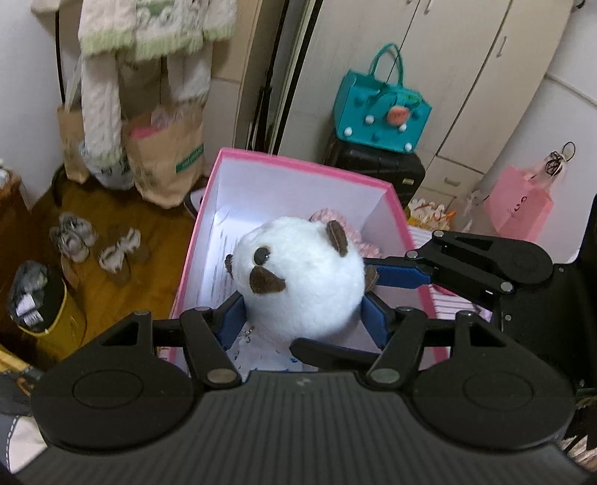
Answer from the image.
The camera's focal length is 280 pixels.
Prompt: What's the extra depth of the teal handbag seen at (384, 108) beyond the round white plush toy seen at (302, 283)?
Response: approximately 25.2 inches

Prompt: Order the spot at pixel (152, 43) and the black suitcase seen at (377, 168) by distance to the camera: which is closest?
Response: the spot at pixel (152, 43)

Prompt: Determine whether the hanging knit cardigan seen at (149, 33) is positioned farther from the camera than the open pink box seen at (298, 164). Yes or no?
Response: yes

